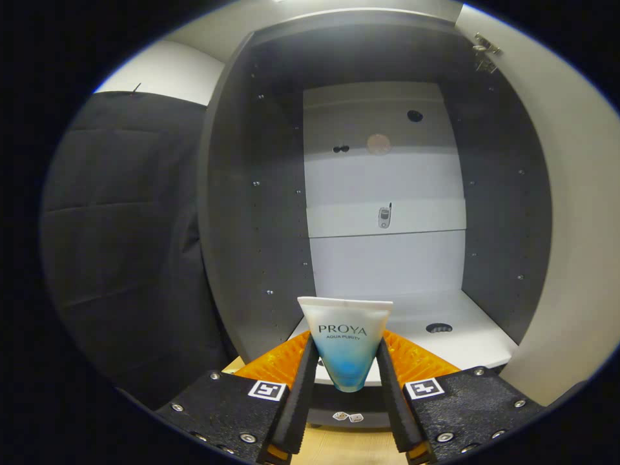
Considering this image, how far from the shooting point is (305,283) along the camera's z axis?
540 millimetres

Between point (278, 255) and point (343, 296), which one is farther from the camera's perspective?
point (343, 296)

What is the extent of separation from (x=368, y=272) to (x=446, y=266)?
23.5 cm

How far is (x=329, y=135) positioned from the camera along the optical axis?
1.795ft

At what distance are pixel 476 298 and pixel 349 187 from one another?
0.50m

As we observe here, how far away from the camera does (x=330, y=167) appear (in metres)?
0.56

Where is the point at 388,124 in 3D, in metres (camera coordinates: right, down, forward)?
(0.209, -0.363, 0.493)

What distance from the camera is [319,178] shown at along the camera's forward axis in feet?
1.88

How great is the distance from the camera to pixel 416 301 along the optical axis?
19.17 inches

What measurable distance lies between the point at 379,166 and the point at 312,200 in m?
0.21

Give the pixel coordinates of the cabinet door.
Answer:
(589, 226)

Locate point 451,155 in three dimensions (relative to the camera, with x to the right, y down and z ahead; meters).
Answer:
(0.388, -0.257, 0.450)

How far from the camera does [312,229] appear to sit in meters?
0.60

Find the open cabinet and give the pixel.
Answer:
[254, 213]

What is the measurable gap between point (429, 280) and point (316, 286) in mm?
344

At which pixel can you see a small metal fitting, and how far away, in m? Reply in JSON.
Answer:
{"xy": [385, 216], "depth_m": 0.535}

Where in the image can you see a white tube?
[345,339]

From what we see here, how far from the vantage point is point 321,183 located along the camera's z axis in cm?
57.3

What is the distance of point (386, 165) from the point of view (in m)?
0.51
